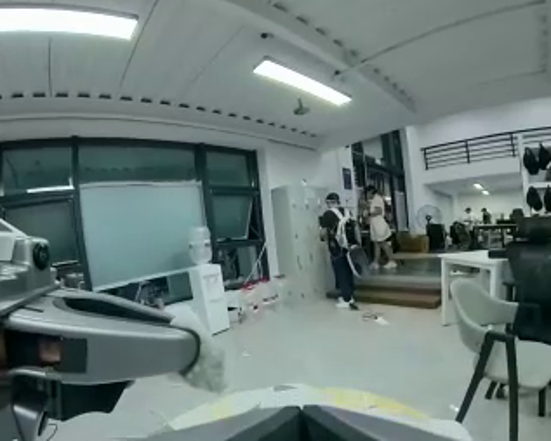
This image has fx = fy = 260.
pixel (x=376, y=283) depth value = 3.831m
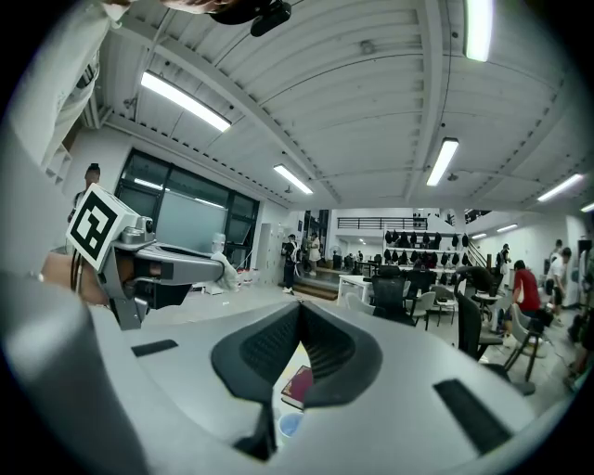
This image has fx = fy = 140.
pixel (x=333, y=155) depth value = 2.241m
